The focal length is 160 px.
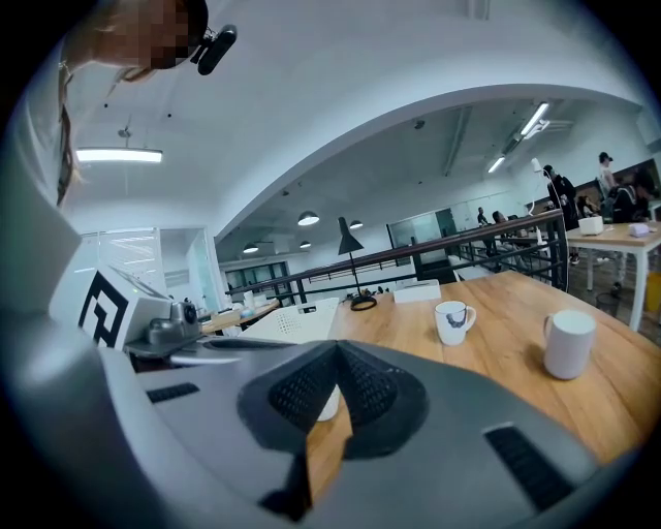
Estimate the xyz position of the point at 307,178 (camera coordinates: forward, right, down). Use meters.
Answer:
(3.514, -0.749, -2.077)

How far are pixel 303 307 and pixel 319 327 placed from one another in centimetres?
9.1

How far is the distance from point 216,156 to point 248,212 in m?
1.491

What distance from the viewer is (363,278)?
6781 millimetres

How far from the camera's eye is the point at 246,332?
35.8 centimetres

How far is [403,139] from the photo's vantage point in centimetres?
273.8

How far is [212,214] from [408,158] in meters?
4.794

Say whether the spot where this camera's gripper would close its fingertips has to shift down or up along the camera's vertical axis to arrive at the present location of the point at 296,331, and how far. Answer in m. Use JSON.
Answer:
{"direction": "down", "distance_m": 0.196}

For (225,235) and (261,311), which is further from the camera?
(225,235)

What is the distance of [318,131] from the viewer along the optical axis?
1.316 m

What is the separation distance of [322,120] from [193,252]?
12.946 ft

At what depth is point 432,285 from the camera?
62.5cm

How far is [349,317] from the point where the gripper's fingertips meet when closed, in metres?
0.606

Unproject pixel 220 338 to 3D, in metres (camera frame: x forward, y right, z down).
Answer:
(0.119, -0.111, 0.072)

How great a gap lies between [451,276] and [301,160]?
521.4cm

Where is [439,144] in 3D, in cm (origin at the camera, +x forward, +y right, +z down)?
(284.9, 248.9, -290.5)

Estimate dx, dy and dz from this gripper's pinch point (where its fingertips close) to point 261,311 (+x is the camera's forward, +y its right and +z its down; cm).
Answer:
(116.2, -66.8, 38.2)

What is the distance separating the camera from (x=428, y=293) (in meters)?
0.628

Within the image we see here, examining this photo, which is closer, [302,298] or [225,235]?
[302,298]

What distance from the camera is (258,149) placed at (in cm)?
180.2

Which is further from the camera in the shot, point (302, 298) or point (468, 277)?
point (468, 277)

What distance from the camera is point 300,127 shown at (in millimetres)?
1430

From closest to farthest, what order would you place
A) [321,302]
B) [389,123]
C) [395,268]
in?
[321,302] < [389,123] < [395,268]

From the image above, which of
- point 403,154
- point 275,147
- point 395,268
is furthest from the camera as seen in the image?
point 395,268

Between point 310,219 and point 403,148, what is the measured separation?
9.159 feet

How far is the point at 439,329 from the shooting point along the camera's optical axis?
32.6 cm

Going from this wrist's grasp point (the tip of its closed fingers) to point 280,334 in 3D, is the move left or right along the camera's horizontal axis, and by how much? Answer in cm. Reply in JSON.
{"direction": "left", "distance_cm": 19.7}
